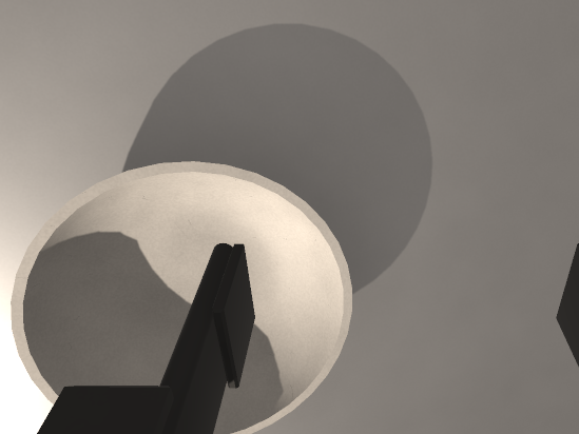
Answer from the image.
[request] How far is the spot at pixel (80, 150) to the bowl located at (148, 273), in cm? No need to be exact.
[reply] 4 centimeters
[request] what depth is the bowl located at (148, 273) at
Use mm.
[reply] 178 millimeters
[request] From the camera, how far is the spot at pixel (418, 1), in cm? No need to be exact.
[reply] 16 centimeters
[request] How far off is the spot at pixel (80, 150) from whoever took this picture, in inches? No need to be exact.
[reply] 7 inches
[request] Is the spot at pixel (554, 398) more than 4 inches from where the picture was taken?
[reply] Yes
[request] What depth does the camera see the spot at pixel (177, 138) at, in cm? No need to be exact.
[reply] 17 centimeters
